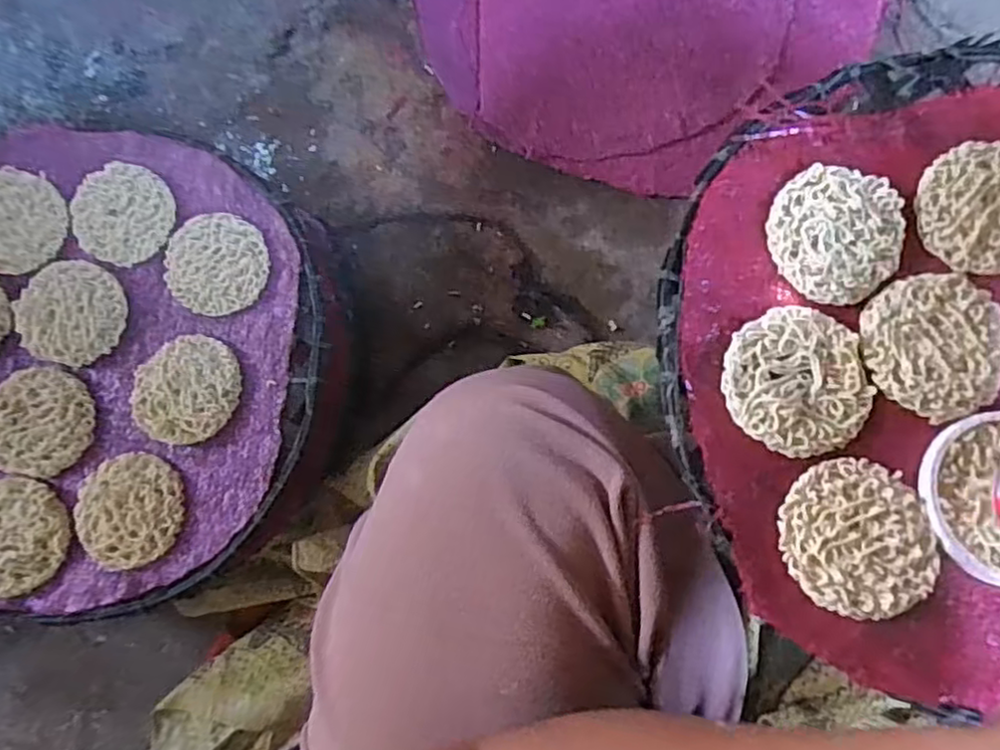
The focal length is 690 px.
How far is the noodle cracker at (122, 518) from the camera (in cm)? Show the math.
Endpoints: (128, 452), (128, 570)
Real size ≈ 8.2 cm
Apparent size = 570 - 452 = 118 px
Depth = focal length × real size / apparent size = 690 × 8.2 / 118 = 47.9 cm
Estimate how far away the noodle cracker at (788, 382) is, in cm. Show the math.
Endpoints: (720, 389), (876, 389)
Real size ≈ 8.1 cm
Apparent size = 876 - 720 = 156 px
Depth = focal length × real size / apparent size = 690 × 8.1 / 156 = 35.8 cm
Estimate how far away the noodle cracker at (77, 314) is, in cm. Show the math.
Endpoints: (13, 312), (128, 312)
Real size ≈ 8.4 cm
Apparent size = 128 - 13 = 115 px
Depth = focal length × real size / apparent size = 690 × 8.4 / 115 = 50.4 cm
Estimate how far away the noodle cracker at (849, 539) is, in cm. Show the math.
Endpoints: (778, 540), (937, 540)
Real size ≈ 7.8 cm
Apparent size = 937 - 778 = 159 px
Depth = focal length × real size / apparent size = 690 × 7.8 / 159 = 33.8 cm
